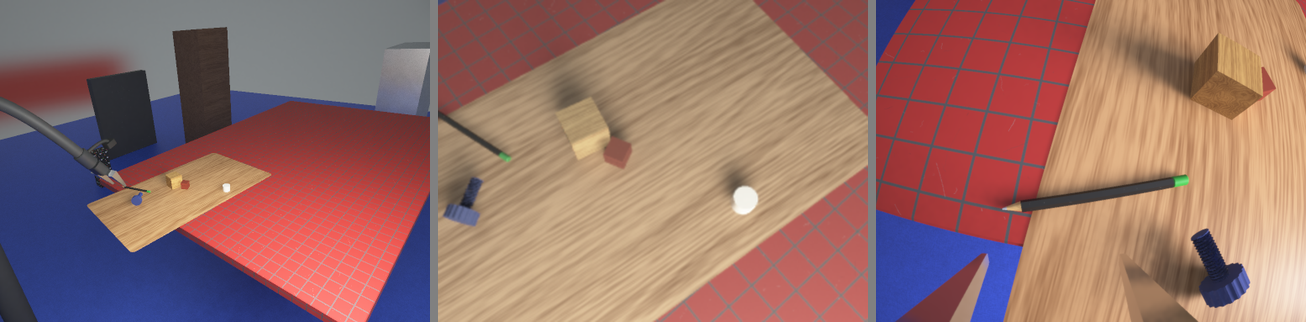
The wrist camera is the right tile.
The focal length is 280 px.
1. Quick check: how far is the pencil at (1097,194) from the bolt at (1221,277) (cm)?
About 11.3 cm
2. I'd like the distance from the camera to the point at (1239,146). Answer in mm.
About 247 mm
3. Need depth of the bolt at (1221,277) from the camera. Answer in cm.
About 18.0 cm
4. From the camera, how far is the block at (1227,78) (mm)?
About 207 mm
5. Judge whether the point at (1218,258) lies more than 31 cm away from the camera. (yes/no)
No
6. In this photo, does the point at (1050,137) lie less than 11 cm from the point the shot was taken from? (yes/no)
No
